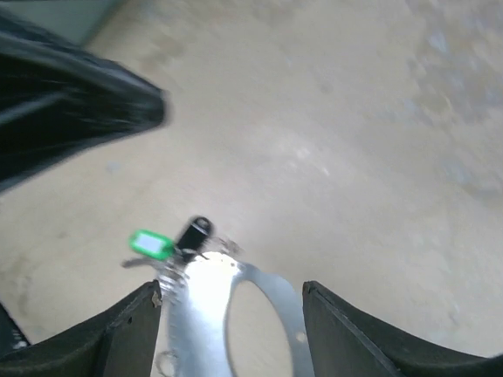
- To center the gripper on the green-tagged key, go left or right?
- left
